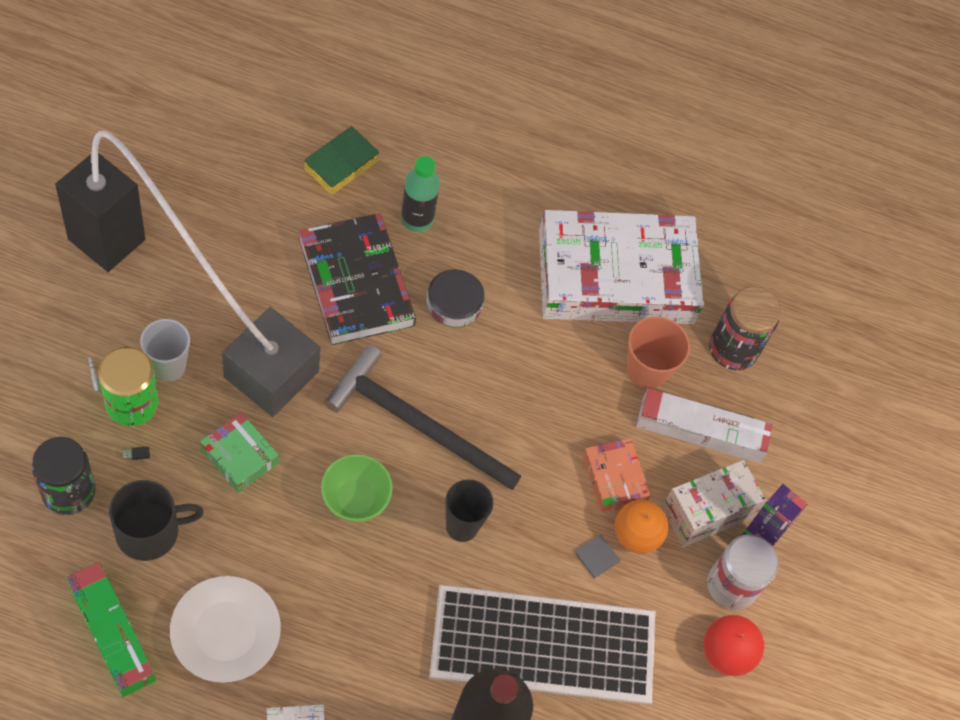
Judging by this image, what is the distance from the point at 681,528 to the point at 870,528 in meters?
0.291

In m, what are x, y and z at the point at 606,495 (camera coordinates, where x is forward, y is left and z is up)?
(2.236, -0.179, -0.192)

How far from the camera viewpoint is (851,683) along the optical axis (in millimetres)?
2182

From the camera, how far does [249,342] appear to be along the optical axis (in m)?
2.217

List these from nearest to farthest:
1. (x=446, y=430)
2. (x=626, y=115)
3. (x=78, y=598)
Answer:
(x=78, y=598) < (x=446, y=430) < (x=626, y=115)

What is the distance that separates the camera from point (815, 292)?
2461 millimetres

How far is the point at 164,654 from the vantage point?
6.862 ft

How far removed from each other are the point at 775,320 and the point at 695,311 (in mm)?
143

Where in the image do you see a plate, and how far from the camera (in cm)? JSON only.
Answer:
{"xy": [225, 629], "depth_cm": 211.2}

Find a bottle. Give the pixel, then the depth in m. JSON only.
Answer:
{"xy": [494, 697], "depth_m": 1.809}

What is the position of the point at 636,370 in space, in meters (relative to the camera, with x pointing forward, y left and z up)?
(2.305, -0.228, -0.015)

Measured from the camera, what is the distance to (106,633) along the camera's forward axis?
6.741ft

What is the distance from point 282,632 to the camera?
2.123m

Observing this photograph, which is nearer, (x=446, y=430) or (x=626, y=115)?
(x=446, y=430)

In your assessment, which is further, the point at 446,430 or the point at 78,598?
the point at 446,430

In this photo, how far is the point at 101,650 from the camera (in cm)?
204.4

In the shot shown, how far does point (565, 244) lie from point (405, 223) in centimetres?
24.9

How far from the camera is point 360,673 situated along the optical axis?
2110 millimetres

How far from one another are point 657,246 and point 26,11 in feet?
3.526
